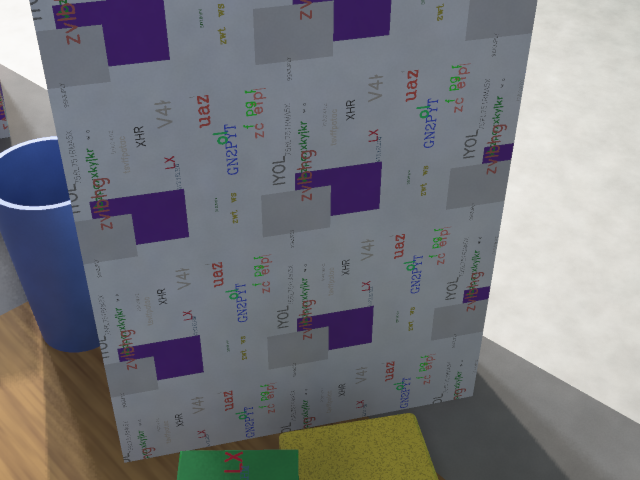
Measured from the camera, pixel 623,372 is 1.52 metres away.
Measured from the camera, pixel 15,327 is 0.56 metres away.
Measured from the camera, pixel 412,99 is 0.39 metres away.
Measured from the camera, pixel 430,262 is 0.45 metres away.
